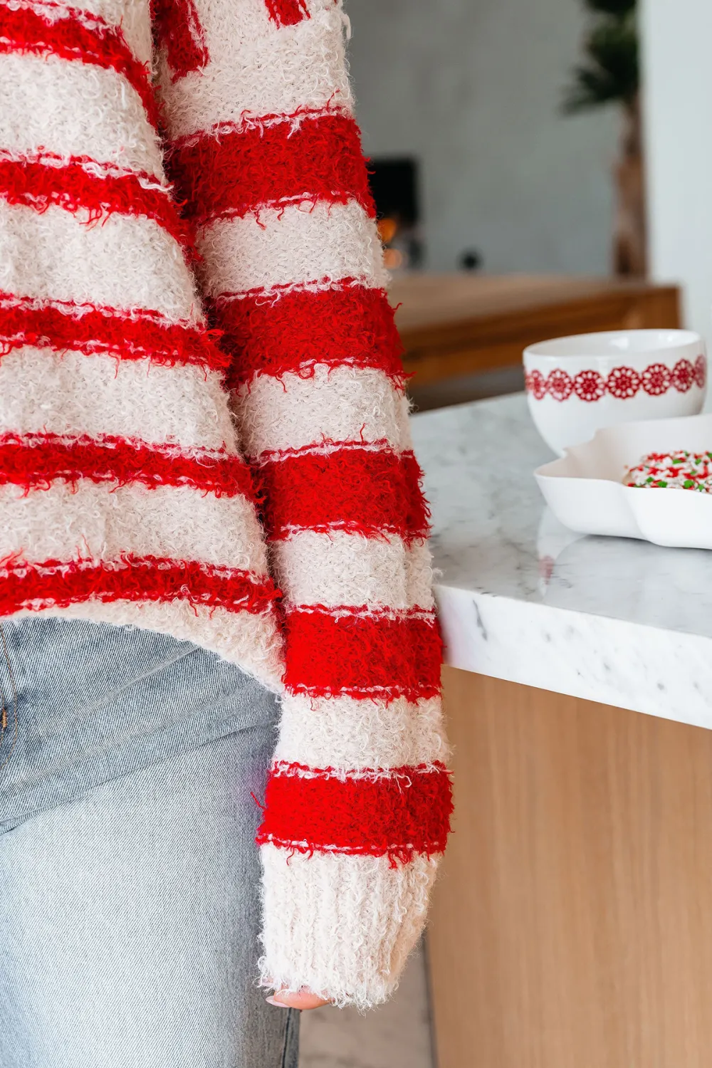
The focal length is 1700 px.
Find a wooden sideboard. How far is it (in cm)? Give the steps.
Position in the image: (512, 316)
Edge pixels: (399, 329), (679, 297)
Size in the image = sqrt((679 - 399)^2 + (329 - 297)^2) = 282 px
Real size: about 63.5 cm
Depth = focal length * real size / size in the image = 1700 * 63.5 / 282 = 382.8 cm
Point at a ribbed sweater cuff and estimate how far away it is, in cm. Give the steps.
Position in the image: (341, 922)
Edge pixels: (264, 937), (426, 905)
Size in the image = sqrt((426 - 264)^2 + (937 - 905)^2) = 165 px
Real size: about 9.8 cm
Depth = focal length * real size / size in the image = 1700 * 9.8 / 165 = 101.0 cm
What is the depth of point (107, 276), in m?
0.957
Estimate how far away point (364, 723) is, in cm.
99.6
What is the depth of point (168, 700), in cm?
101.5
